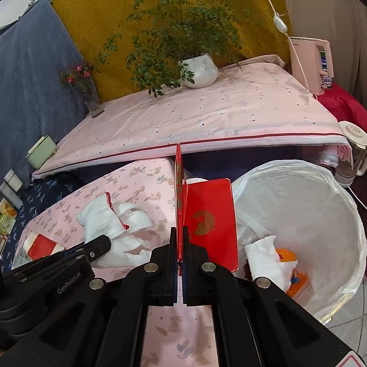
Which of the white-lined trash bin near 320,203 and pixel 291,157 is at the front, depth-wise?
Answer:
white-lined trash bin near 320,203
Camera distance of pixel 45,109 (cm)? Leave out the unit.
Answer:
80.7
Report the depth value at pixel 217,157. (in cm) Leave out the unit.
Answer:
58.2
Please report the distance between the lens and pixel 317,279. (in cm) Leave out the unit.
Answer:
22.8
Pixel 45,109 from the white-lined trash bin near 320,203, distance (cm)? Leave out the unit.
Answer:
138.4
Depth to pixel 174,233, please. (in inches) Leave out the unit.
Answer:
4.3
